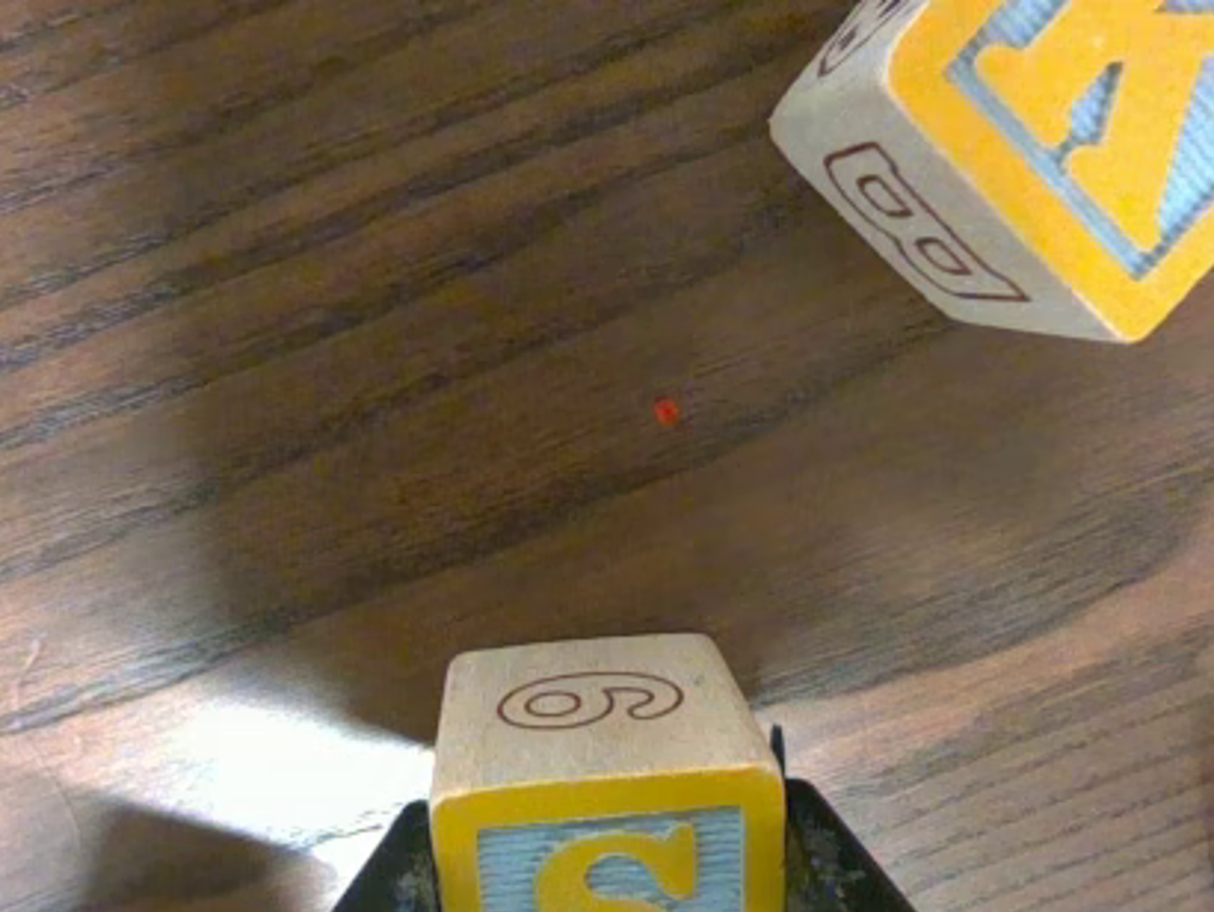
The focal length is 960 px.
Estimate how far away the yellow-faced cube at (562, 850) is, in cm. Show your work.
Real size: about 2.9 cm
Endpoints: (436, 852), (780, 849)
Size in pixels = sqrt((780 - 436)^2 + (852 - 849)^2) = 344 px
Depth = focal length * real size / size in pixels = 960 * 2.9 / 344 = 8.1 cm
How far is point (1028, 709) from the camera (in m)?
0.116
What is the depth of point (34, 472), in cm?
9.7
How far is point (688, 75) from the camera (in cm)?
9.3
